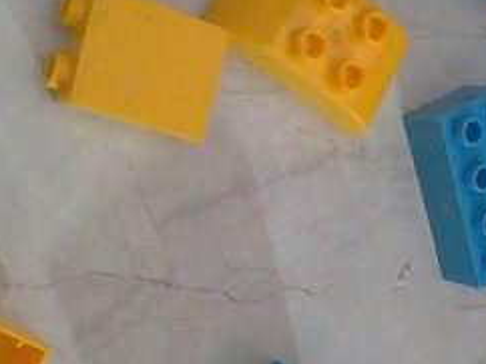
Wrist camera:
Imagine sliding the yellow lego near (296, 19) to where the blue brick near (470, 159) is: how far left/right, up/down and forward/back does it go, by the camera's axes? Right: 0.059 m, down: 0.034 m and forward: 0.042 m.
To place the yellow brick near (145, 65) at the blue brick near (470, 159), which direction across the image would it travel, left or right? Right.
in the picture, is the blue brick near (470, 159) down or up relative to the yellow brick near (145, 65)? Down.
